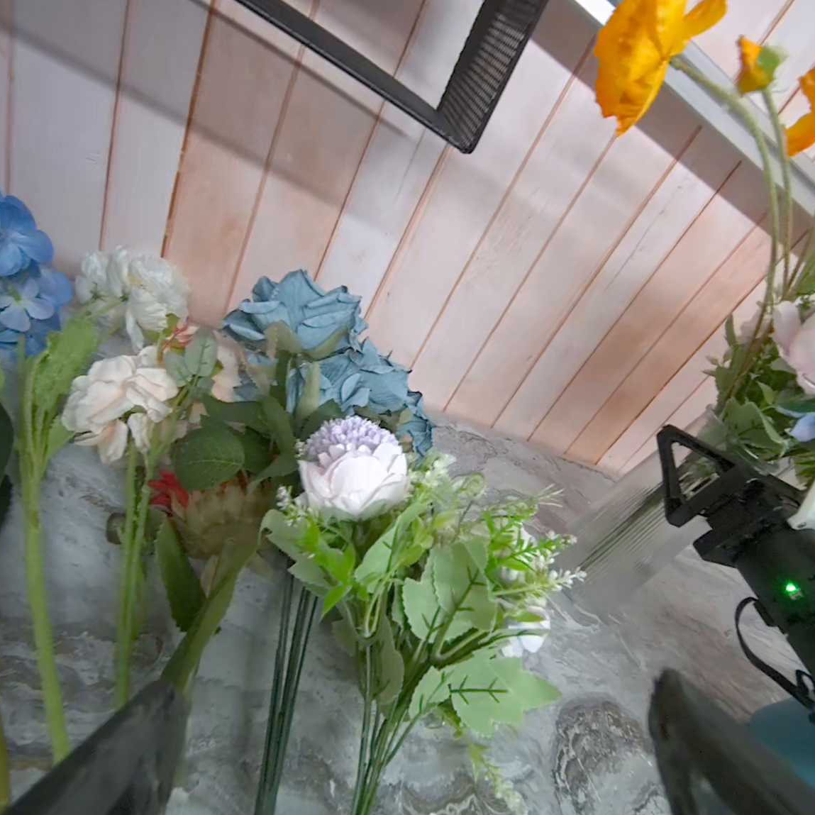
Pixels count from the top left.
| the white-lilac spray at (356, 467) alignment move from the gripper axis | left: 0.02m, down: 0.03m |
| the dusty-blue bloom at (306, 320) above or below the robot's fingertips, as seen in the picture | above |
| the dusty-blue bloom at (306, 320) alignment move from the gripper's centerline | left: 0.06m, up: 0.01m |
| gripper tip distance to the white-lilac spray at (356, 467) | 0.14m |
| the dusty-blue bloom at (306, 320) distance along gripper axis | 0.24m |
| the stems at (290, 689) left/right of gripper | left |
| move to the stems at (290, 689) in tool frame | left: 0.06m, down: 0.14m, forward: 0.11m |
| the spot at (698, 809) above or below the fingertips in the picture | below |
